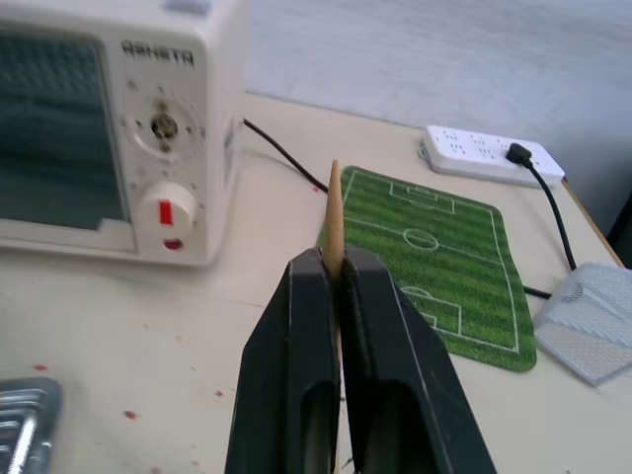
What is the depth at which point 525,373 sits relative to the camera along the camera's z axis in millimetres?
321

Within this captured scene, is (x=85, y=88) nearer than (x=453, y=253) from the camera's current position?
Yes

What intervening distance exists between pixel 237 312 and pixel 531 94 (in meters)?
0.565

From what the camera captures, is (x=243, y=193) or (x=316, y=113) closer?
(x=243, y=193)

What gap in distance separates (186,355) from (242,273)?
89 millimetres

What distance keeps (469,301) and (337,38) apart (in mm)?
420

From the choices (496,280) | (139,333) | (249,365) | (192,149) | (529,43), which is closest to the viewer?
(249,365)

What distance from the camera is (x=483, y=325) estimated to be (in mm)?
343

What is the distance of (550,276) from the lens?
42.2 cm

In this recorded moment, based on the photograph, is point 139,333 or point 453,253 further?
point 453,253

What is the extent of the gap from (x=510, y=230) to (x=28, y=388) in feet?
1.598

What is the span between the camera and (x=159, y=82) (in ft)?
0.683

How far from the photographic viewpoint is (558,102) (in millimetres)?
599

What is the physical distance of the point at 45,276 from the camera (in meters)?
0.304

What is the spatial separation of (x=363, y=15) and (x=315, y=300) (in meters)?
0.577

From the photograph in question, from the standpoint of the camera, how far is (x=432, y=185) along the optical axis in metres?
0.514

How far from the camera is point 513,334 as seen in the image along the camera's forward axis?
34.0cm

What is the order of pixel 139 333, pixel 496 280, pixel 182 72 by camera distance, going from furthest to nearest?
pixel 496 280 → pixel 139 333 → pixel 182 72

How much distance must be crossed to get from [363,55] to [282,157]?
22.1cm

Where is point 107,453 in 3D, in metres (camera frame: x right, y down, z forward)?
(-0.116, 0.126, 0.220)

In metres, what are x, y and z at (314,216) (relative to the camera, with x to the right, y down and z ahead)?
(0.004, -0.019, 0.422)

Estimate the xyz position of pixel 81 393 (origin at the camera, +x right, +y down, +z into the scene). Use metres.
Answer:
(-0.143, 0.100, 0.241)

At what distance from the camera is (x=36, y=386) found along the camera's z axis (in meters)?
0.233
